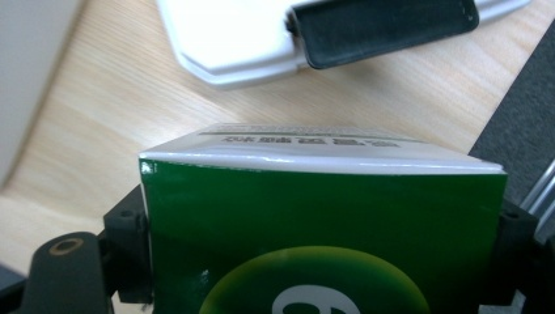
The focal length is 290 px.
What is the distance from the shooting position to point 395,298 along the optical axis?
58 millimetres

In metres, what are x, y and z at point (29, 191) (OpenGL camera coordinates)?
(-0.146, -0.021, -0.166)

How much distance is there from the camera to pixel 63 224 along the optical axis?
6.63 inches

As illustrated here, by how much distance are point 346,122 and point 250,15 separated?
0.072m

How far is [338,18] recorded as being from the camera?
110mm

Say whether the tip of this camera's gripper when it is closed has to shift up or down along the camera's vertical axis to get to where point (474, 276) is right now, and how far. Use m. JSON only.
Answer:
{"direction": "down", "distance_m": 0.018}

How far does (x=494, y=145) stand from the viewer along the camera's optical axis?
2.568 feet

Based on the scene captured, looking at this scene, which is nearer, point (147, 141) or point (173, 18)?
point (173, 18)

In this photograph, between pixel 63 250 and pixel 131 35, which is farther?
pixel 131 35

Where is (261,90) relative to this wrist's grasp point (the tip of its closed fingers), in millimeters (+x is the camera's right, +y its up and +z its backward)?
(-17, 42, -42)

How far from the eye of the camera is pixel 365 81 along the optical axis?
15.2 cm

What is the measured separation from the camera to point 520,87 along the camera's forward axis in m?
0.755

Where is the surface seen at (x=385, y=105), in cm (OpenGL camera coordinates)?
(5.8, 2.8, -15.3)

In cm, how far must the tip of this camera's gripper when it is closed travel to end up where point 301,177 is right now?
6.0

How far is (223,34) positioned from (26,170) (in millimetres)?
143

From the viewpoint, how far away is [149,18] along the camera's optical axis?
0.496ft

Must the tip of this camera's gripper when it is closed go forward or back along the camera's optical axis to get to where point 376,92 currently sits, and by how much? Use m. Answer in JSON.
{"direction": "forward", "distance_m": 0.040}

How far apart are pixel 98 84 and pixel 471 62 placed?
0.662 ft

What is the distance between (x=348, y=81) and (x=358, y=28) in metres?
0.045

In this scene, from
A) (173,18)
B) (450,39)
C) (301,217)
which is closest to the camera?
(301,217)

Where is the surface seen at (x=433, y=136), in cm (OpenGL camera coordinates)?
(8.5, 1.1, -15.4)

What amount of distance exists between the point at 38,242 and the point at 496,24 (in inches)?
11.25

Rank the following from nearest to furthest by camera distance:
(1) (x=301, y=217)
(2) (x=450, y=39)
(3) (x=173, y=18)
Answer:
(1) (x=301, y=217) < (3) (x=173, y=18) < (2) (x=450, y=39)

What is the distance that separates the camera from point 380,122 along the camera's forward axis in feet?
0.506

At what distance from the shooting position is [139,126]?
15.9cm

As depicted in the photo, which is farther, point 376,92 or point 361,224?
point 376,92

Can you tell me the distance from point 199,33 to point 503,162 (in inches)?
37.14
